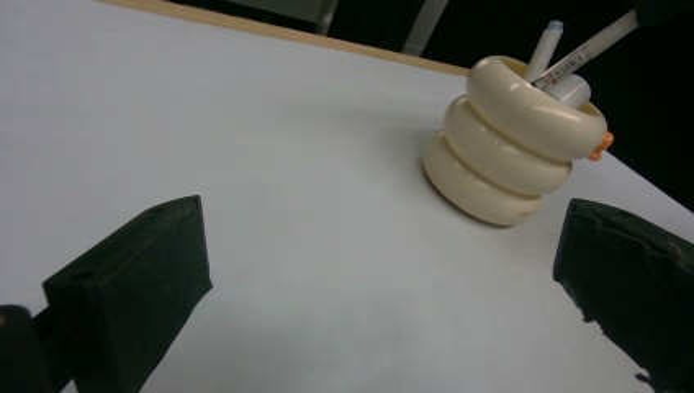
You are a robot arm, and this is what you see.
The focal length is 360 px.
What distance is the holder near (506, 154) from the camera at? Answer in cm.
About 24 centimeters.
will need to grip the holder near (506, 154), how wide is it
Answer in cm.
It's about 10 centimeters across.
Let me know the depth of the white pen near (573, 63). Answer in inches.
10 inches, roughly.
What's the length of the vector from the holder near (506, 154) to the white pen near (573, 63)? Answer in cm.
Around 9 centimeters, point to point.
